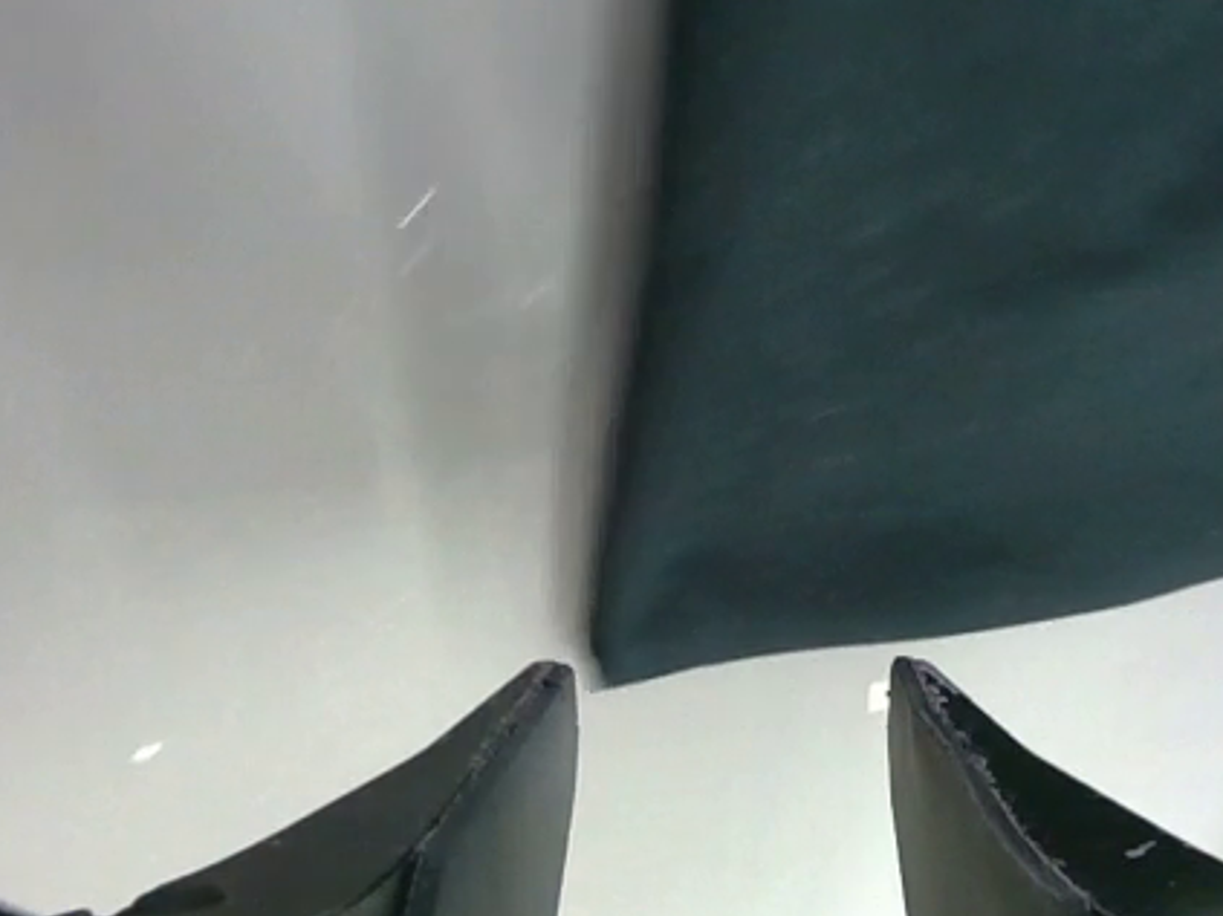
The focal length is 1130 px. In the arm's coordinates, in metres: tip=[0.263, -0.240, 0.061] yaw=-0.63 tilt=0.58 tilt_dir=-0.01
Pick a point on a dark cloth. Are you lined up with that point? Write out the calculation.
Dark cloth: at (1146, 215)
Spot straight below the gripper: (600, 536)
Gap right in the image ~ 0.102 m
Gap up in the image ~ 0.040 m
Image right, in the arm's axes = (cos(yaw), sin(yaw)) = (cos(-0.63), sin(-0.63)) = (0.808, -0.589)
Image up, in the arm's axes = (-sin(yaw), cos(yaw)) = (0.589, 0.808)
Move = gap right * image right + gap up * image up = 0.102 * (0.808, -0.589) + 0.040 * (0.589, 0.808) = (0.106, -0.028) m
New position = tip + move = (0.263, -0.240) + (0.106, -0.028) = (0.369, -0.268) m
Length of the move = sqrt(0.106**2 + (-0.028)**2) = 0.110 m
Lined up (within 0.02 m)? 0.110 >= 0.02, so no
